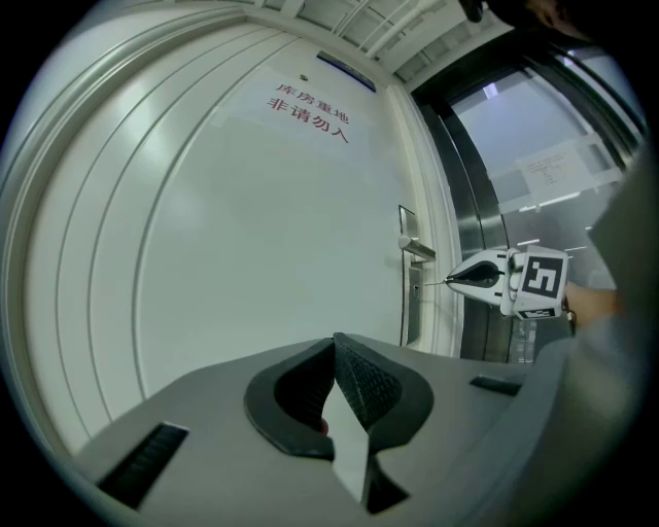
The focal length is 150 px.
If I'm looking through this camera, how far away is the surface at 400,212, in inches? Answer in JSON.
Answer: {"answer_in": 13.8}
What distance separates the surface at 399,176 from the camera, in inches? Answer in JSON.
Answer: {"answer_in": 15.0}
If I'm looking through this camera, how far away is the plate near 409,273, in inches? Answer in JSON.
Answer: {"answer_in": 12.7}
